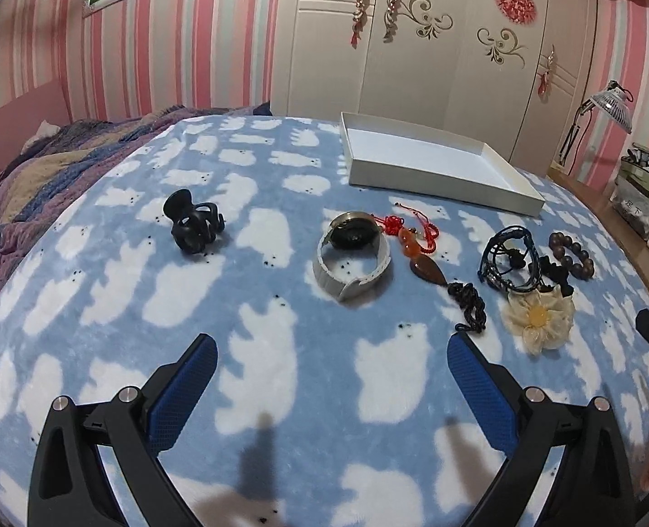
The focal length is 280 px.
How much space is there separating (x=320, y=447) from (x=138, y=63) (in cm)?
241.7

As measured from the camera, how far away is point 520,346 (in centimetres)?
19.0

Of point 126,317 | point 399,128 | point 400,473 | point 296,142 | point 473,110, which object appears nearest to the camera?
point 400,473

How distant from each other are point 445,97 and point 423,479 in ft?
4.334

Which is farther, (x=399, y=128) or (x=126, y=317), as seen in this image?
(x=399, y=128)

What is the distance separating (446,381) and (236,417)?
137 millimetres

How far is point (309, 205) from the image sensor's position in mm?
297

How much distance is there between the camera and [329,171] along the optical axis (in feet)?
1.191

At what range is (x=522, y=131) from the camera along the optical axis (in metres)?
1.011

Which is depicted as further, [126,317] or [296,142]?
[296,142]

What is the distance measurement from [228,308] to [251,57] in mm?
1831

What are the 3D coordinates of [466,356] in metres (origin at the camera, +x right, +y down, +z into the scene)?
(0.056, 0.037, 0.097)

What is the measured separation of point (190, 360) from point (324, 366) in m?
0.099

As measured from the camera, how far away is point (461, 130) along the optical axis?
3.585 ft

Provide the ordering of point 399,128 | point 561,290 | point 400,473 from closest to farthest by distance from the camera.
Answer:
point 400,473 < point 561,290 < point 399,128

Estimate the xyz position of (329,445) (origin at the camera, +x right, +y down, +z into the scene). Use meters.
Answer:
(0.002, 0.102, 0.133)

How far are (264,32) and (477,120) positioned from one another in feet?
4.373

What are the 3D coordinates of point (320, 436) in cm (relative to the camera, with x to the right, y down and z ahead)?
(-0.3, 9.8, 13.7)

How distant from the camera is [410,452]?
13.2 cm

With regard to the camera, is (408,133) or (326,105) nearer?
(408,133)

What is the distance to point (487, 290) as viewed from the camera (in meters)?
0.235

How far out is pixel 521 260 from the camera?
0.851 feet

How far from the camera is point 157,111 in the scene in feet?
4.189
